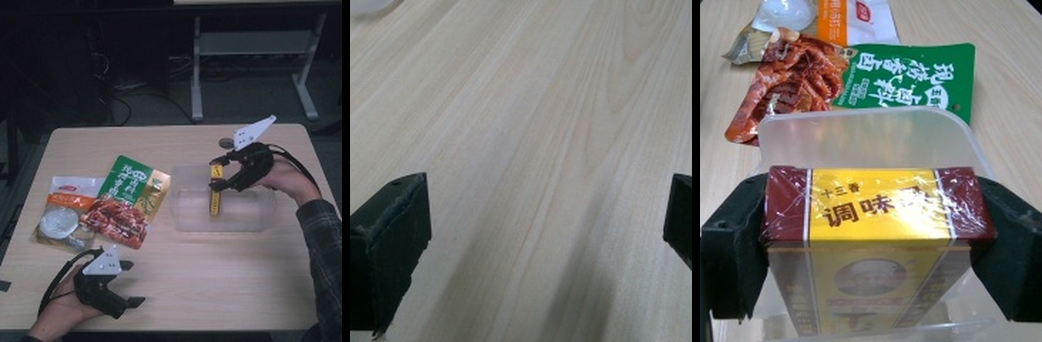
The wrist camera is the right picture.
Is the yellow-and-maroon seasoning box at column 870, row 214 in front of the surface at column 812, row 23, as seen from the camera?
yes
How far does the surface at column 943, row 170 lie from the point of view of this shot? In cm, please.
8.9
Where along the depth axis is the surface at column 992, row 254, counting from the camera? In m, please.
0.082
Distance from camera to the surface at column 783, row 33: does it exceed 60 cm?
no
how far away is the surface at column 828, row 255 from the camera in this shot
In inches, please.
3.0
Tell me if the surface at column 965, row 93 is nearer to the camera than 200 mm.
no
